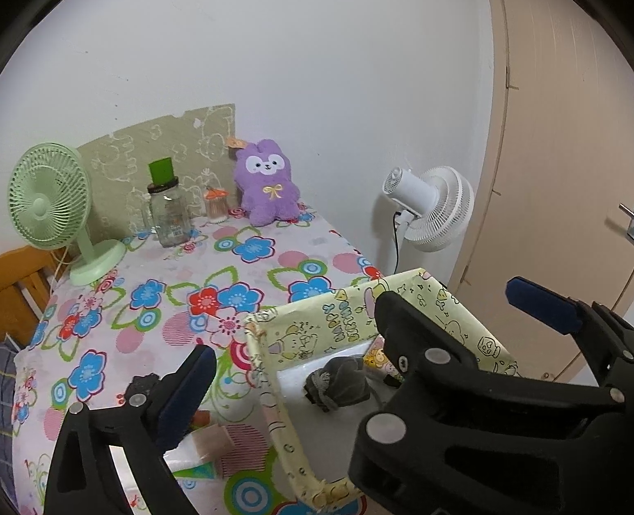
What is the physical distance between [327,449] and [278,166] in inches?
21.54

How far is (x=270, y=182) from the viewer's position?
0.538 m

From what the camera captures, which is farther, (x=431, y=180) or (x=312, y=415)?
(x=431, y=180)

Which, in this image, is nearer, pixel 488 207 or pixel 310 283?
pixel 310 283

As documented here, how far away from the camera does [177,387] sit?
0.245 feet

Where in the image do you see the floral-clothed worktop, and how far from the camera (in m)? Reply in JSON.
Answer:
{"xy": [158, 268], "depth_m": 0.424}

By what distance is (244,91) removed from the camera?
50.8 centimetres

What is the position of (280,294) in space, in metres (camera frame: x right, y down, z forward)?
(-0.054, 0.055, 0.370)

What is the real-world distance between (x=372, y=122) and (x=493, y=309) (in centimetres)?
103.8

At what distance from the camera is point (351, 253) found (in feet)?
1.535

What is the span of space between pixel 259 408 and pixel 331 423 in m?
0.077

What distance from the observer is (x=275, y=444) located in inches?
4.57

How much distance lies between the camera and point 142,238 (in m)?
0.528

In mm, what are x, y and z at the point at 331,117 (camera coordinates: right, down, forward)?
(40, -398, 637)

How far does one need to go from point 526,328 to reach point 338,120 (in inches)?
45.52

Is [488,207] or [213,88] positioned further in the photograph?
[488,207]

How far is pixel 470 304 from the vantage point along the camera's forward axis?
3.899ft

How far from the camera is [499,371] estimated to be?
0.535 feet
